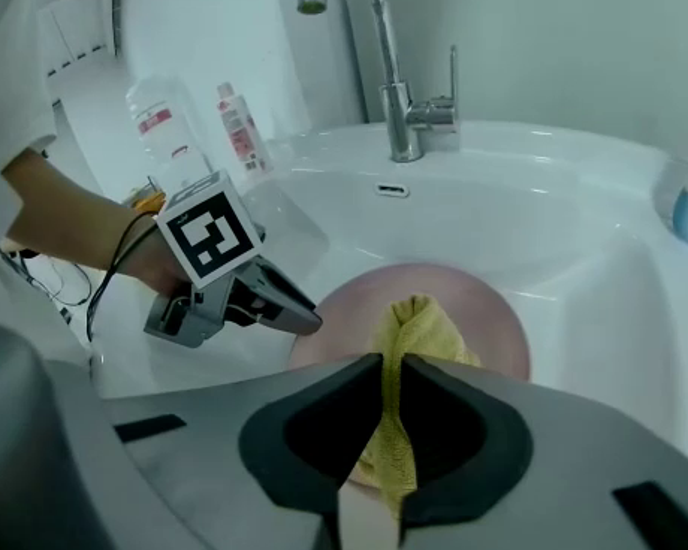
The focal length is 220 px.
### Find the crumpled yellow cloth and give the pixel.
(413,320)

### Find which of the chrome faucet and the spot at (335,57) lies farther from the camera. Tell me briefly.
Farther: the spot at (335,57)

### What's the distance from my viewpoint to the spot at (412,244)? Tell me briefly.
Estimated at 12.1 inches.

